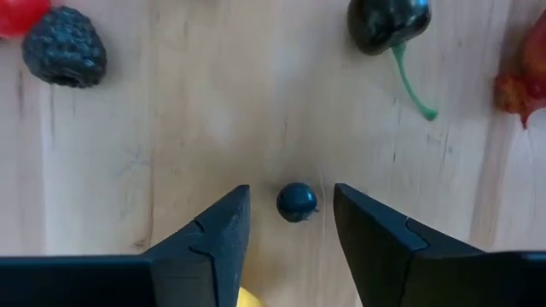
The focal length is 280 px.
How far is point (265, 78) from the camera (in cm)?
10.7
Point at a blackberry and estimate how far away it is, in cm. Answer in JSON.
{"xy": [63, 47], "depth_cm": 8.9}
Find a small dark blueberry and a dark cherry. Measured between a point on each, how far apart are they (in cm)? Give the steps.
Small dark blueberry: at (297, 202), depth ≈ 10.7 cm
Dark cherry: at (388, 20), depth ≈ 8.7 cm
Offset in the image plane ≈ 6.6 cm
Depth offset = 10.7 - 8.7 = 2.0 cm
Distance = sqrt(offset in the image plane^2 + depth offset^2) = sqrt(6.6^2 + 2.0^2) = 6.9 cm
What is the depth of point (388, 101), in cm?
10.7
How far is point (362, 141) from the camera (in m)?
0.11
